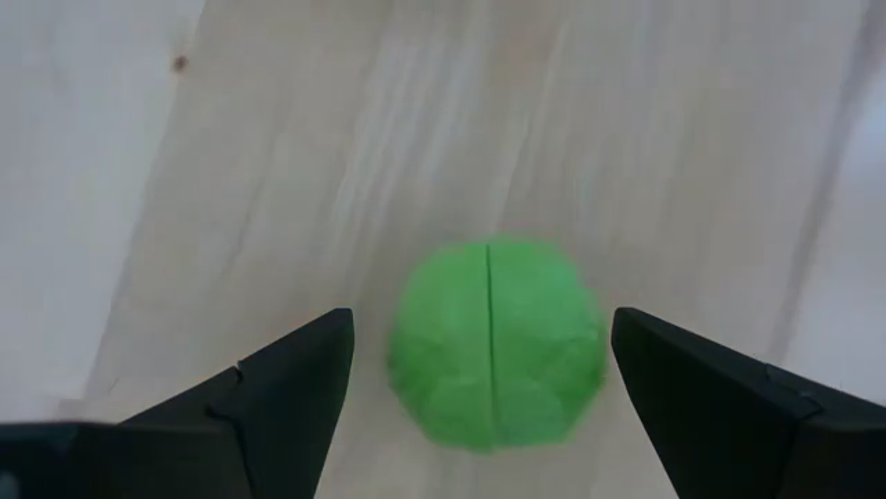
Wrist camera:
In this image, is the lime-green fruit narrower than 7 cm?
yes
